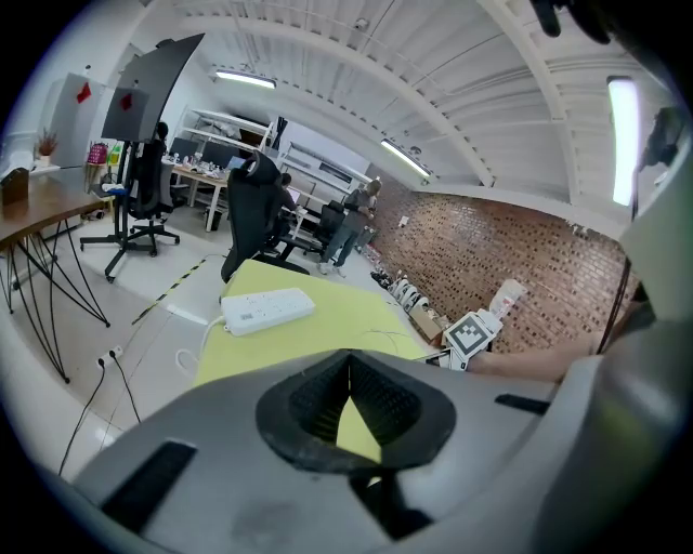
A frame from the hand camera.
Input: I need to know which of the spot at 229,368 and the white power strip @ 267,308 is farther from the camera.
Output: I think the white power strip @ 267,308.
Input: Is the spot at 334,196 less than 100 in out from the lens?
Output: No
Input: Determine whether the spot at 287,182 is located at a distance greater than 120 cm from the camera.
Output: Yes
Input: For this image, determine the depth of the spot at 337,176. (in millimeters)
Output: Somewhere near 4591 mm.
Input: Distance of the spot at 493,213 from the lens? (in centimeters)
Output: Maybe 206.9 cm.
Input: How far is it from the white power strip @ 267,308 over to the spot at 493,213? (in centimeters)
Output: Somewhere around 327.9 cm.
